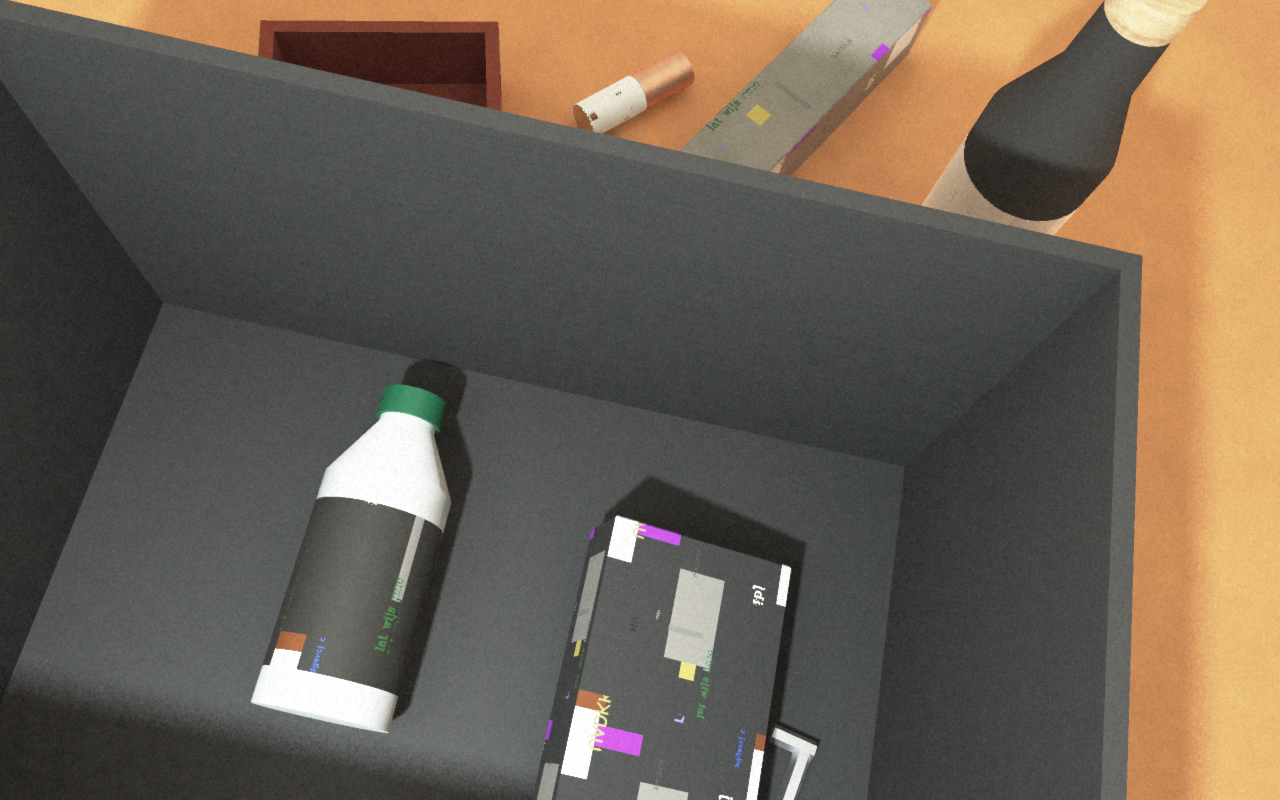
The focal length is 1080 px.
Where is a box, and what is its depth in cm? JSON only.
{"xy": [812, 85], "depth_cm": 57.9}
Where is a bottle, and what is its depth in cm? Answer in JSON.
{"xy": [362, 572], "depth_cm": 44.9}
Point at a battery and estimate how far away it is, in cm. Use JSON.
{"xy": [634, 93], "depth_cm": 59.6}
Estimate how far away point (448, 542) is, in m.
0.515
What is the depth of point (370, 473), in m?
0.464
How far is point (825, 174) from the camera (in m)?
0.613
